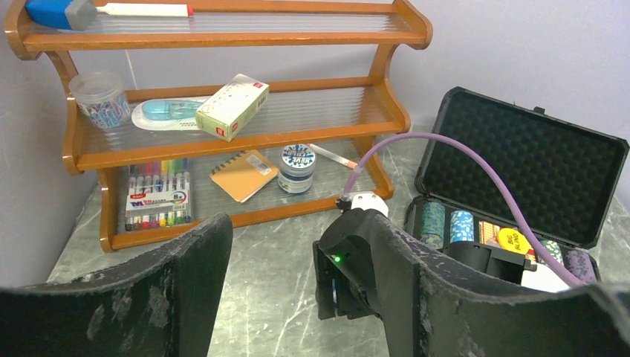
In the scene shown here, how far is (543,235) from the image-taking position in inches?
22.63

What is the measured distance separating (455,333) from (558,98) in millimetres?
907

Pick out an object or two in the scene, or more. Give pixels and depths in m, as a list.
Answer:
- round tin (297, 158): 0.549 m
- round yellow button token (513, 240): 0.525 m
- marker pack (157, 200): 0.517 m
- wooden rack (222, 141): 0.449 m
- case (519, 160): 0.596 m

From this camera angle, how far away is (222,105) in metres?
0.447

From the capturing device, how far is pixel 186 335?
3.73 inches

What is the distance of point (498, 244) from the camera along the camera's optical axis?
523mm

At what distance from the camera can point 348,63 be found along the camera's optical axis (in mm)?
690

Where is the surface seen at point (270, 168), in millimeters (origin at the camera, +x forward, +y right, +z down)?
(602, -83, -22)

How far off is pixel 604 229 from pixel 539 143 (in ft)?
0.922

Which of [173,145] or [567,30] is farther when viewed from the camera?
[567,30]

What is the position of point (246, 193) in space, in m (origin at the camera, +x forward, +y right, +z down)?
(0.564, -0.119, 0.022)

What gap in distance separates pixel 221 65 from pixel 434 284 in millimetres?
718

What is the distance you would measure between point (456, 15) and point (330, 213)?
17.68 inches

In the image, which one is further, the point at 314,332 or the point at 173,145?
the point at 314,332

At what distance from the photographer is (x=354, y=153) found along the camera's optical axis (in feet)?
2.281

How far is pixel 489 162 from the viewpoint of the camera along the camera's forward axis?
601 mm

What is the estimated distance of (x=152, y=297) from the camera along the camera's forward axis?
75 millimetres

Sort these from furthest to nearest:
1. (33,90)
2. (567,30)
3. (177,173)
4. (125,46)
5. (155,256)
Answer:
(567,30) → (177,173) → (33,90) → (125,46) → (155,256)
